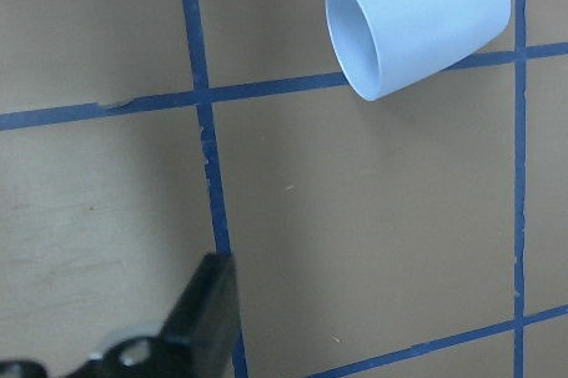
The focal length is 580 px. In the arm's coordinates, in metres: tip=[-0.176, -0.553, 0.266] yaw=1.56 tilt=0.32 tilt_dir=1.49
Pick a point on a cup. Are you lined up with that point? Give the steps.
Cup: pixel (403, 20)
Spot straight below the gripper: (275, 97)
Gap right in the picture ≈ 0.067 m
Gap up in the picture ≈ 0.054 m
Picture right, in the arm's axes = (cos(yaw), sin(yaw)) = (cos(1.56), sin(1.56)) = (0.011, 1.000)
Picture up, in the arm's axes = (-sin(yaw), cos(yaw)) = (-1.000, 0.011)
Move = gap right · picture right + gap up · picture up = 0.067 · (0.011, 1.000) + 0.054 · (-1.000, 0.011) = (-0.053, 0.068) m
Goal = tip + move = (-0.176, -0.553) + (-0.053, 0.068) = (-0.229, -0.485) m
Distance to move = √((-0.053)² + 0.068²) = 0.086 m
Lined up (within 0.02 m)? 0.086 ≥ 0.02, so no
